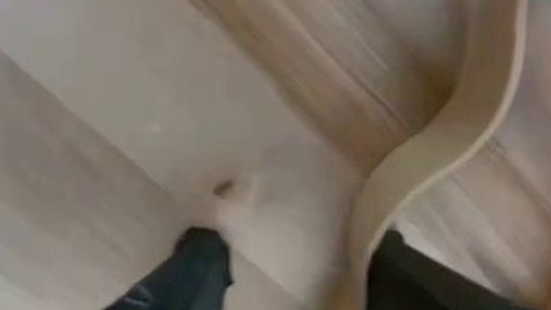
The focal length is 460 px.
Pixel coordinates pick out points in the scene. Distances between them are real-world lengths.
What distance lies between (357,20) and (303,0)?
0.011m

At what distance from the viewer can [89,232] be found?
0.099 m

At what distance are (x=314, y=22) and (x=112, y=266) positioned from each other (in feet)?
0.225

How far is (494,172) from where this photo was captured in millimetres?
97

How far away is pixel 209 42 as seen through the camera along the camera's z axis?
8.5 centimetres

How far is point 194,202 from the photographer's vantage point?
98 millimetres

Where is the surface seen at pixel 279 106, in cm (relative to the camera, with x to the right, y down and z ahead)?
(0.1, -0.9, 9.1)

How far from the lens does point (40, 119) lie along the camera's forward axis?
88 mm

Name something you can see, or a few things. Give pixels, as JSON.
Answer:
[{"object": "tan band", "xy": [428, 145]}]

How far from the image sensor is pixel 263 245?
0.340 feet

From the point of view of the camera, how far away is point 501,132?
9.3 centimetres

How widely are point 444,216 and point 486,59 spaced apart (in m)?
0.035

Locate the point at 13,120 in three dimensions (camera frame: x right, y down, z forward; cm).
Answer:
(-5.1, -0.7, 8.8)

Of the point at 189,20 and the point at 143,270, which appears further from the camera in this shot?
the point at 143,270

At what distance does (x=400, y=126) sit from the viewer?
0.094 metres
